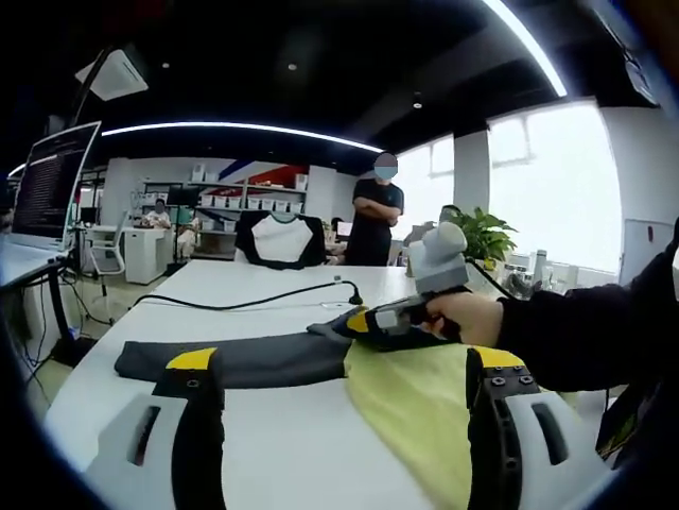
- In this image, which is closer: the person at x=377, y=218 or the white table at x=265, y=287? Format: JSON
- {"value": "white table"}
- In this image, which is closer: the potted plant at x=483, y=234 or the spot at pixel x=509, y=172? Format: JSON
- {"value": "potted plant at x=483, y=234"}
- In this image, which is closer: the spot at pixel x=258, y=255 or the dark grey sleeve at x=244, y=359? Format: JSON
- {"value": "dark grey sleeve at x=244, y=359"}
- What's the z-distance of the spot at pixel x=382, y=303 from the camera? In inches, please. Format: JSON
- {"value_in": 23.4}
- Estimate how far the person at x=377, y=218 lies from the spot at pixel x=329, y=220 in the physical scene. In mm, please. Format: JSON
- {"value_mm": 3521}
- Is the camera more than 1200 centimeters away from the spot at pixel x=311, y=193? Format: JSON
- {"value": false}
